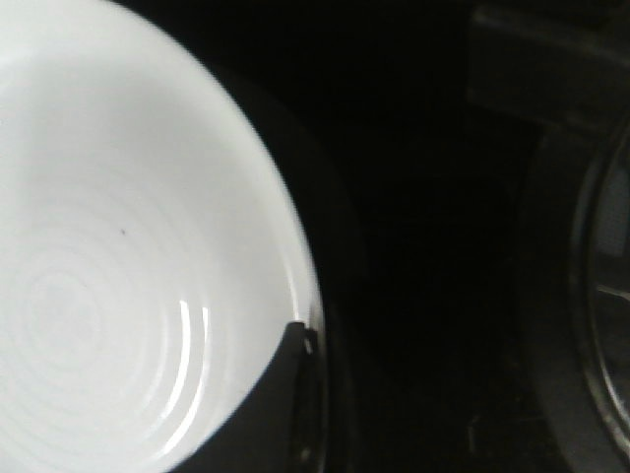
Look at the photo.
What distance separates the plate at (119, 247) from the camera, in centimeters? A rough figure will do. 15 cm
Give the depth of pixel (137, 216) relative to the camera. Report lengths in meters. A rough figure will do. 0.15 m
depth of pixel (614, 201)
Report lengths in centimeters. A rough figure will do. 11 cm
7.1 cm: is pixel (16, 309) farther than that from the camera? yes
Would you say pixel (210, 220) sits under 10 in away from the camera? yes
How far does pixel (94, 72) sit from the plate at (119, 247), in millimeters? 52 mm
